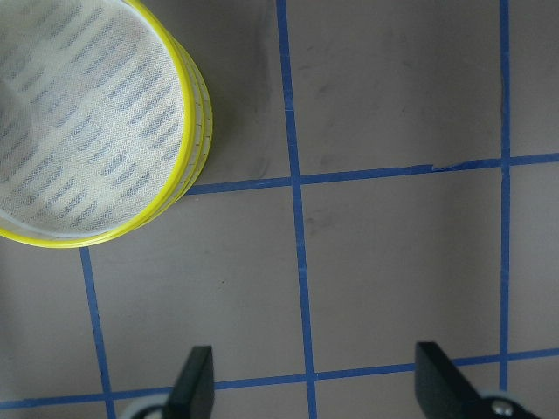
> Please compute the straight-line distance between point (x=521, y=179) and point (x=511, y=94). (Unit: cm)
9.5
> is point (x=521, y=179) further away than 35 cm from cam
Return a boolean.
true
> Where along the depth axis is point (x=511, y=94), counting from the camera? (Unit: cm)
43.8
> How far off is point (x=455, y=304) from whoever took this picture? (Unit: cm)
47.5
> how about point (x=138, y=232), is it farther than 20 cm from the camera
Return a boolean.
true
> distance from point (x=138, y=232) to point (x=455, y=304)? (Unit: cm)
37.5
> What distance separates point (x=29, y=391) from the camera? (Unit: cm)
47.8
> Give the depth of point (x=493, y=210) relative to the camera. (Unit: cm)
45.9
